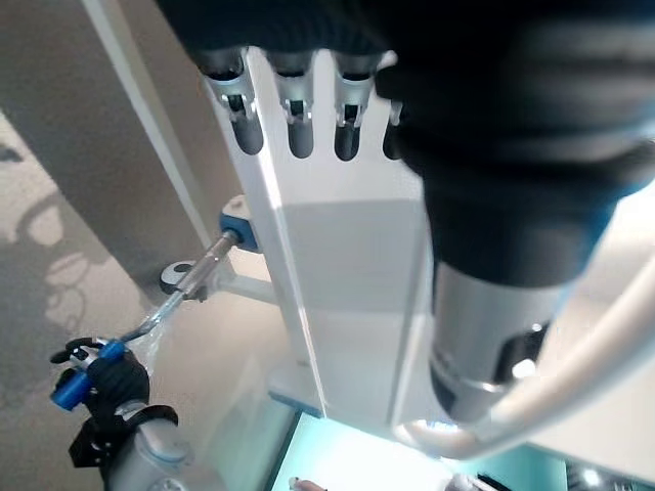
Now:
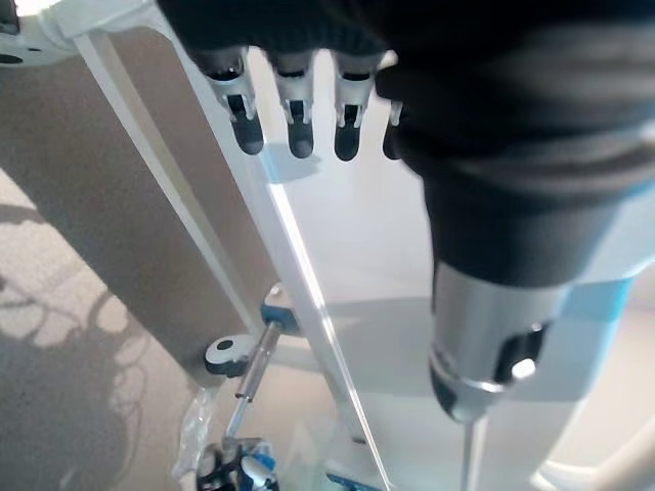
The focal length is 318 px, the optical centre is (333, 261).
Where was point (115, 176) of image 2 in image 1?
[69, 60]
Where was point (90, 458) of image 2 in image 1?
[31, 357]
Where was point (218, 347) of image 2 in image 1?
[175, 269]
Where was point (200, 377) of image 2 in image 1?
[153, 296]
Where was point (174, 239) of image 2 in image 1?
[133, 147]
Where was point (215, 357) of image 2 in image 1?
[171, 278]
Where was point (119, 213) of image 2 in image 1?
[71, 104]
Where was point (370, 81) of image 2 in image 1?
on the gripper
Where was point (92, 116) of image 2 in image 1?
out of view
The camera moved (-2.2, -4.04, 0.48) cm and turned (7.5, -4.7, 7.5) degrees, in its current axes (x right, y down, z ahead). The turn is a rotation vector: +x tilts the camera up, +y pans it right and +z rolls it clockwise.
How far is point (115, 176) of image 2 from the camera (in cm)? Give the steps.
In image 1: (69, 60)
Lens distortion: small
With the camera's turn undone = (69, 60) rotated by (-7.5, 4.7, -7.5) degrees = (106, 153)
Disparity in y = 153 - 176 = -23 px
Pixels from centre = 153 - 261 = -108 px
Depth = (focal length × move down - pixels from centre × move ahead) / disparity = (318 × (-4.04) - (-108) × 0.48) / (-23) = (-1284.72 - (-51.84)) / (-23) = -1232.88 / (-23) = 53.6 cm
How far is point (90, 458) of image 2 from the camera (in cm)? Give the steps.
In image 1: (31, 357)
Lens distortion: small
With the camera's turn undone = (31, 357) rotated by (-7.5, 4.7, -7.5) degrees = (79, 433)
Disparity in y = 433 - 458 = -25 px
Pixels from centre = 433 - 261 = 172 px
Depth = (focal length × move down - pixels from centre × move ahead) / disparity = (318 × (-4.04) - 172 × 0.48) / (-25) = (-1284.72 - 82.56) / (-25) = -1367.28 / (-25) = 54.7 cm
